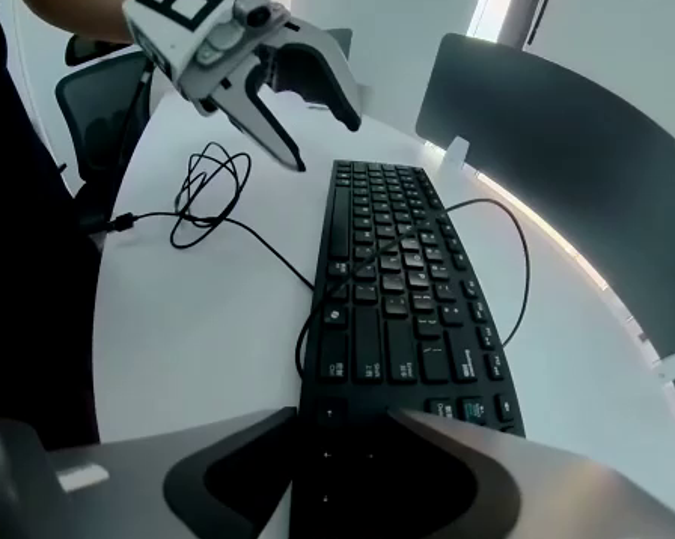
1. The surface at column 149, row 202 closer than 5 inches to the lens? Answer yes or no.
no
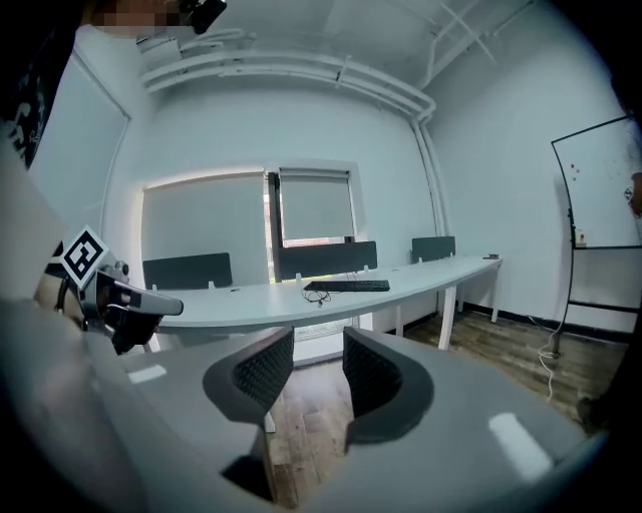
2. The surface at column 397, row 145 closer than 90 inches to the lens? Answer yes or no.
yes
